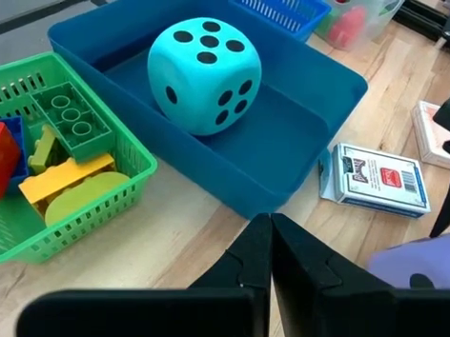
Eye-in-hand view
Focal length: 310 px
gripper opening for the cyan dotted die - 10 cm
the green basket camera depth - 22 cm
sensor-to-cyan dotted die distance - 25 cm
